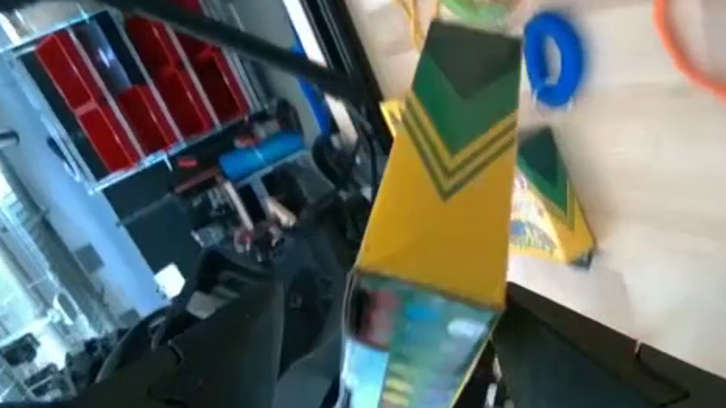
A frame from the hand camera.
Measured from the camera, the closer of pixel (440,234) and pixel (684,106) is pixel (440,234).
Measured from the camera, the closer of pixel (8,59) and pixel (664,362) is pixel (664,362).
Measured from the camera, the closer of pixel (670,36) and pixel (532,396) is pixel (532,396).
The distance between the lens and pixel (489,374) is 21.7 cm.
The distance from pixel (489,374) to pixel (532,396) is 13.9 cm.
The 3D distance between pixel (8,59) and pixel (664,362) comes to 413.9 cm.
